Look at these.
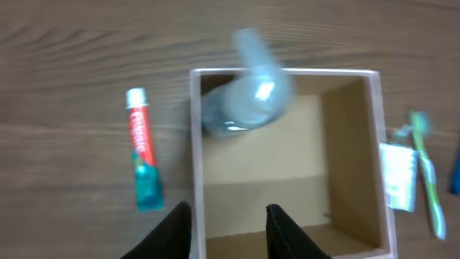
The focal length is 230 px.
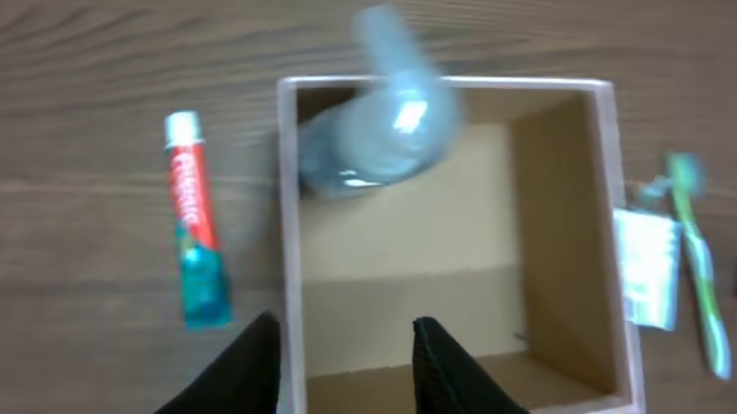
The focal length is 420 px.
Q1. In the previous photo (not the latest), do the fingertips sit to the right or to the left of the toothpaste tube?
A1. right

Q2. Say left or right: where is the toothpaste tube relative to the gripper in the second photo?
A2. left

